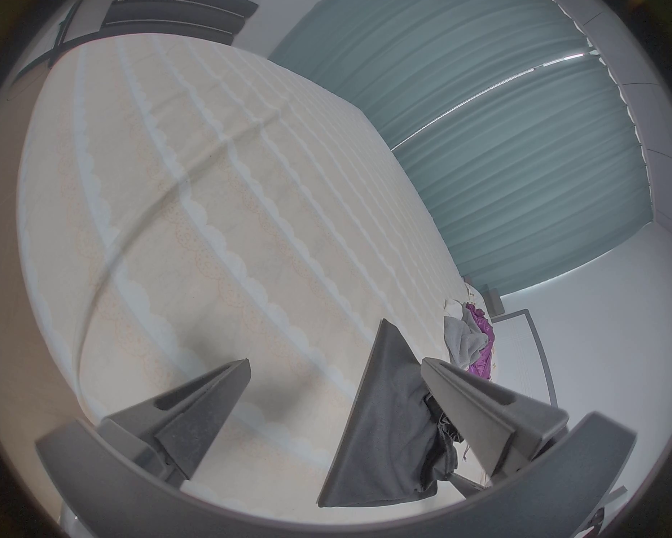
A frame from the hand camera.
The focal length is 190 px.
Prompt: Looking at this photo, is pixel <257, 305> or pixel <257, 156> farther from where the picture was taken?
Response: pixel <257, 156>

Prompt: the camera and pixel <449, 327> less than 30 centimetres apart?
Response: No

Prompt: From the camera, how far is pixel <169, 254>? (Unit: cm)
Response: Somewhere near 11.0 centimetres.

Prompt: Say the depth of pixel <278, 337>. (Unit: cm)
Response: Depth: 15.2 centimetres.

Prompt: Depth reading at pixel <252, 239>? (Unit: cm)
Response: 16.9 centimetres or so.

Prompt: Tell me the distance from the viewpoint to pixel <378, 437>. (Unit: cm)
Response: Close to 16.4 centimetres.

